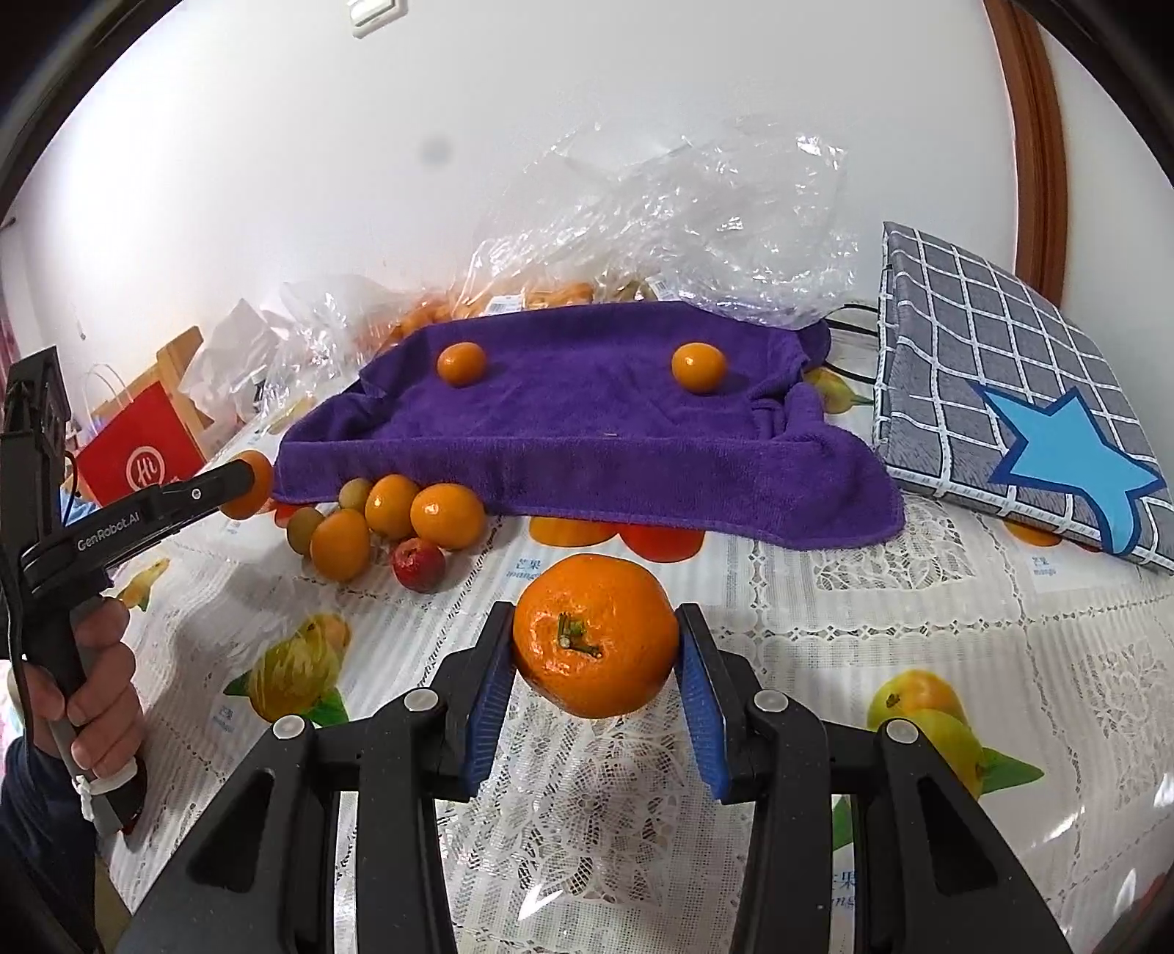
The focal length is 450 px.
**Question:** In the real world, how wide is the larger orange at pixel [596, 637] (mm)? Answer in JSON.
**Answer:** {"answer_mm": 40}

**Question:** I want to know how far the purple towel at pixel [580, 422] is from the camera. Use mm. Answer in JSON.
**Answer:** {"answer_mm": 272}

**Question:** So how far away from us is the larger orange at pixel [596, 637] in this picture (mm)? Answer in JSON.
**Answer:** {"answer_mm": 98}

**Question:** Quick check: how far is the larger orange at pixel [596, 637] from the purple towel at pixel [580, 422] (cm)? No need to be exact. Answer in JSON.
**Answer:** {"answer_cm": 19}

